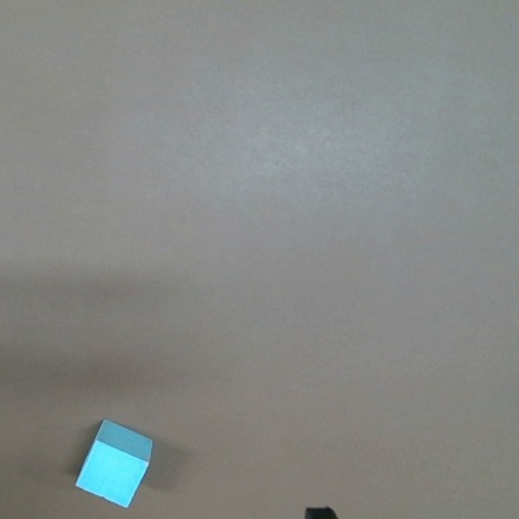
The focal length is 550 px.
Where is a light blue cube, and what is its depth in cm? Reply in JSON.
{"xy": [117, 460], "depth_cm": 57.2}
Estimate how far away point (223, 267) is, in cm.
58.4
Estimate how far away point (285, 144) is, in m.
0.557
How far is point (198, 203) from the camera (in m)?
0.571
